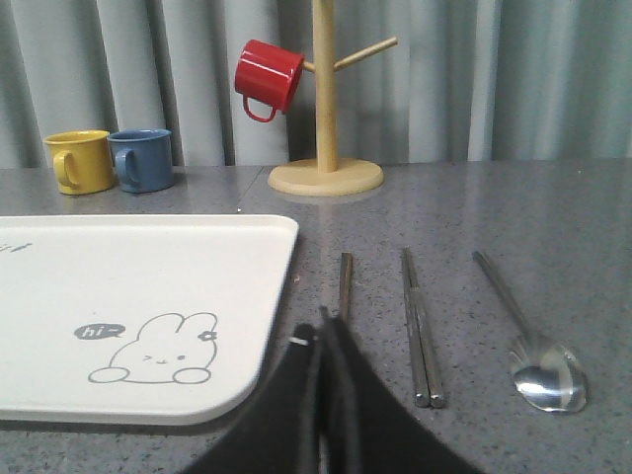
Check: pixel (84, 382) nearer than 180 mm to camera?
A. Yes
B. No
B
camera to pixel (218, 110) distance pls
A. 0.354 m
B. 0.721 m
B
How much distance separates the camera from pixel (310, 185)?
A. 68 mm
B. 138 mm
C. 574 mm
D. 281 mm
C
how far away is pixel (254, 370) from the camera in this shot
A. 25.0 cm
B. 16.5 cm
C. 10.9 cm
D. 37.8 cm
A
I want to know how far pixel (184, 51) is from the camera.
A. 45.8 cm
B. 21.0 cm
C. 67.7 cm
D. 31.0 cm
C
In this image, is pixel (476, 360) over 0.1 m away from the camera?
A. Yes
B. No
A
